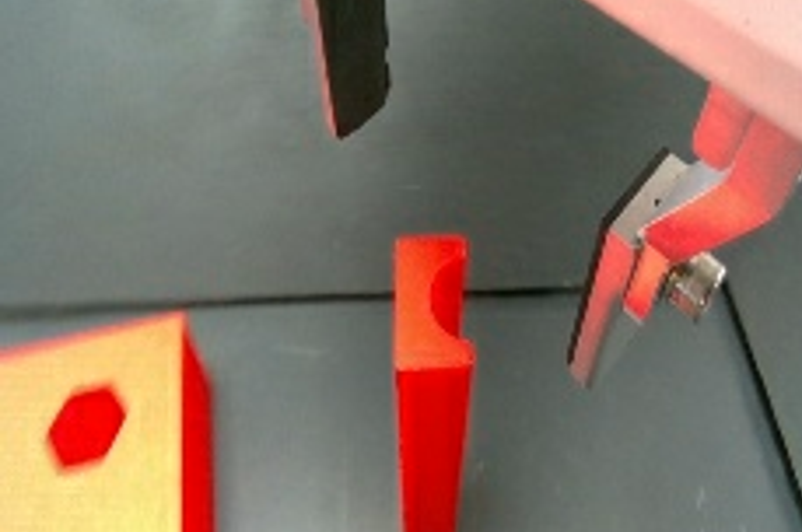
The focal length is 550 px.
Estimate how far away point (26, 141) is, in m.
0.321
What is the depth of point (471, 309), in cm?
35.4
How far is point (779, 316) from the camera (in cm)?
32.8
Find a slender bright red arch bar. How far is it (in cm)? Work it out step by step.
Pixel: (436, 369)
Opposite edges: (397, 406), (467, 406)
Size in the image = 467 − 397 = 70 px
Actual size ≈ 2.2 cm
Distance = focal length × actual size ÷ size in the image = 550 × 2.2 ÷ 70 = 17.3 cm
